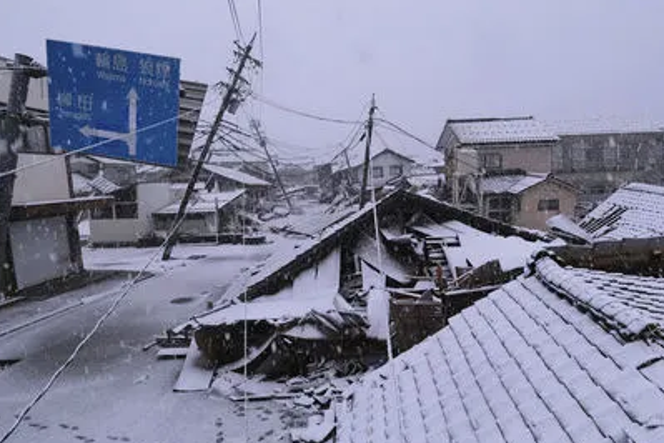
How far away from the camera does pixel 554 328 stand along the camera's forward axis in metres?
4.94

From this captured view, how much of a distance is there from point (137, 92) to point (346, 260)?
703 cm

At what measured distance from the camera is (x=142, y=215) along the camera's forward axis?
3547cm

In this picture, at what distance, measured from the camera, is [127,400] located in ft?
34.5

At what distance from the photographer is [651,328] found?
12.7ft

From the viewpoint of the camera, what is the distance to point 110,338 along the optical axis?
48.2ft

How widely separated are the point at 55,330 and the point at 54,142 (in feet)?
28.0

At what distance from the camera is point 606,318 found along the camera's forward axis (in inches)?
171

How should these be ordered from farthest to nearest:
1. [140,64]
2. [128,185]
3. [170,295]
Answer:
[128,185], [170,295], [140,64]

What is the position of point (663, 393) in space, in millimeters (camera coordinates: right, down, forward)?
(2368, 1232, 3136)

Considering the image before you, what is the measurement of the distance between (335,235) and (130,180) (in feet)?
105

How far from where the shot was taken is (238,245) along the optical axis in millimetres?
34656

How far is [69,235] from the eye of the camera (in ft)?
80.5

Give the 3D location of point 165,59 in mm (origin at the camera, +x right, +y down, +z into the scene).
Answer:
(-3579, -3491, 10299)

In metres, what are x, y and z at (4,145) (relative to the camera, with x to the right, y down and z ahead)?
(-7.30, -1.67, 10.73)

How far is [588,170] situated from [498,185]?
15.5m

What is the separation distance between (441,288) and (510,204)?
24.4 m

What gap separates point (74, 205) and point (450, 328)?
2159cm

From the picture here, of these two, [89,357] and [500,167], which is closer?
[89,357]

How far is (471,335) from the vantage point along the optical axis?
6.07 meters

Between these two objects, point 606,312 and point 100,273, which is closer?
point 606,312

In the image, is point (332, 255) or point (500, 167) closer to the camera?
point (332, 255)

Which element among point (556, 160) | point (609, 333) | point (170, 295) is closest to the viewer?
point (609, 333)
